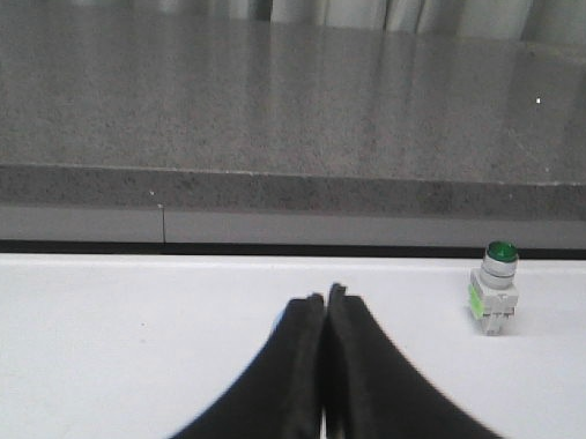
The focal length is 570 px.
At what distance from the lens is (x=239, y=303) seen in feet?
1.64

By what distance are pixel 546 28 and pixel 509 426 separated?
1015 millimetres

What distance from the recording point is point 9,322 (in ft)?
1.51

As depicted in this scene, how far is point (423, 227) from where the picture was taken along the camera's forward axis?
0.55 metres

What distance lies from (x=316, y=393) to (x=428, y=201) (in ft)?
1.49

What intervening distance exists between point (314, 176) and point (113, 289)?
0.20 metres

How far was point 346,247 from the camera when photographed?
0.57 m

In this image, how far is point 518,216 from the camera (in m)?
0.55

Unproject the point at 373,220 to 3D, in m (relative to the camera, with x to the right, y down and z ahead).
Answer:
(0.079, 0.001, 0.546)

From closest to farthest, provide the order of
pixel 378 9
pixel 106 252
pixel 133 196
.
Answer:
pixel 133 196, pixel 106 252, pixel 378 9

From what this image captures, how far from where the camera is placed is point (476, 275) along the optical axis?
0.48 metres

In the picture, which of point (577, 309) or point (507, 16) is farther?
point (507, 16)

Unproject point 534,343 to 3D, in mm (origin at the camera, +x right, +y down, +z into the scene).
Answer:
(206, 106, 478)

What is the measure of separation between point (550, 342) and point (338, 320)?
0.44 m

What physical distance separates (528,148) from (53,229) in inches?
19.10

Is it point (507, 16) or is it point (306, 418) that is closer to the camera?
point (306, 418)

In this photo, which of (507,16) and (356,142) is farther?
(507,16)

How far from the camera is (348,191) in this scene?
1.703 ft

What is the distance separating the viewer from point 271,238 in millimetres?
557

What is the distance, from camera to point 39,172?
1.616ft

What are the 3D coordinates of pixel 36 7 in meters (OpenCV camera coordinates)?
(-0.441, -0.366, 1.001)

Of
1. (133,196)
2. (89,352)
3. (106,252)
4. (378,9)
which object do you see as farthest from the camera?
(378,9)

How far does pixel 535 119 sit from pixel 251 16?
0.59 metres
